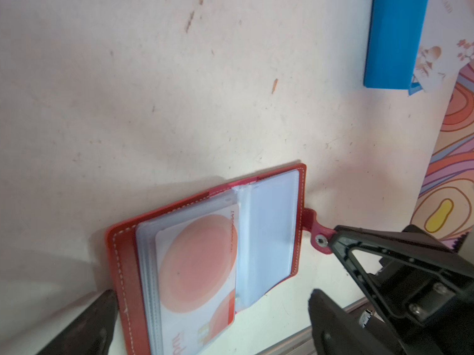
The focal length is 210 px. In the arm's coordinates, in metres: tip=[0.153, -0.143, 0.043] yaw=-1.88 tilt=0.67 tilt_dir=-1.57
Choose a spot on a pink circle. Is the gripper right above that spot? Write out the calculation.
Pink circle: pixel (197, 259)
Spot straight below the gripper: (184, 274)
Gap right in the picture ≈ 0.009 m
Gap up in the picture ≈ 0.005 m
Picture right, in the arm's axes = (cos(yaw), sin(yaw)) = (cos(-1.88), sin(-1.88)) = (-0.304, -0.953)
Picture up, in the arm's axes = (-sin(yaw), cos(yaw)) = (0.953, -0.304)
Move = gap right × picture right + gap up × picture up = 0.009 × (-0.304, -0.953) + 0.005 × (0.953, -0.304) = (0.002, -0.010) m
New position = tip + move = (0.153, -0.143) + (0.002, -0.010) = (0.155, -0.153) m
Distance to move = √(0.002² + (-0.010)²) = 0.010 m
Lined up (within 0.02 m)? 0.010 < 0.02, so yes
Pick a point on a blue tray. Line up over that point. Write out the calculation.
Blue tray: pixel (393, 44)
Spot straight below the gripper: (184, 274)
Gap right in the picture ≈ 0.214 m
Gap up in the picture ≈ 0.136 m
Picture right, in the arm's axes = (cos(yaw), sin(yaw)) = (cos(-1.88), sin(-1.88)) = (-0.304, -0.953)
Picture up, in the arm's axes = (-sin(yaw), cos(yaw)) = (0.953, -0.304)
Move = gap right × picture right + gap up × picture up = 0.214 × (-0.304, -0.953) + 0.136 × (0.953, -0.304) = (0.065, -0.245) m
New position = tip + move = (0.153, -0.143) + (0.065, -0.245) = (0.218, -0.388) m
Distance to move = √(0.065² + (-0.245)²) = 0.253 m
Already lined up (within 0.02 m)? 0.253 ≥ 0.02, so no
